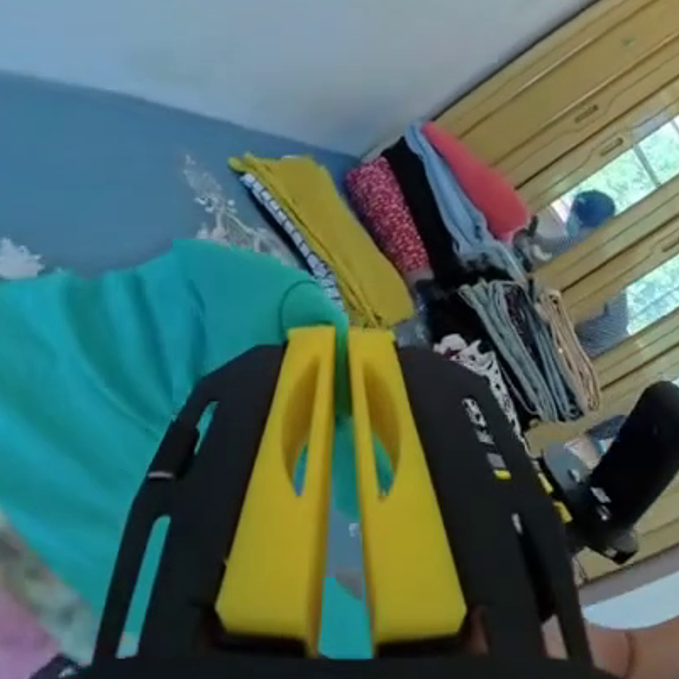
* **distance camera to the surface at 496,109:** 153.7cm.
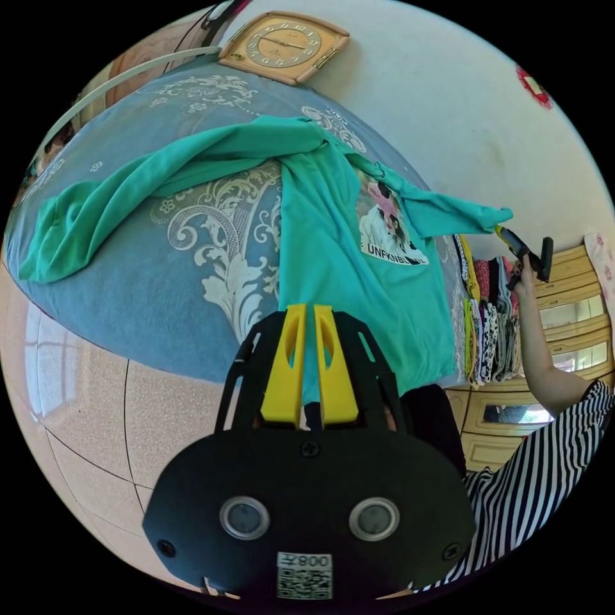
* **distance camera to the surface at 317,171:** 26.3cm.
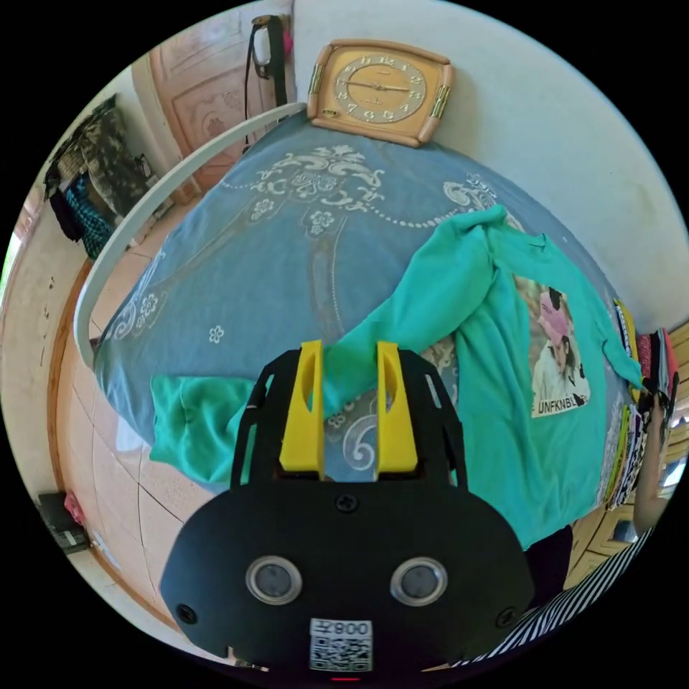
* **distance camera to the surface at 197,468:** 16.4cm.
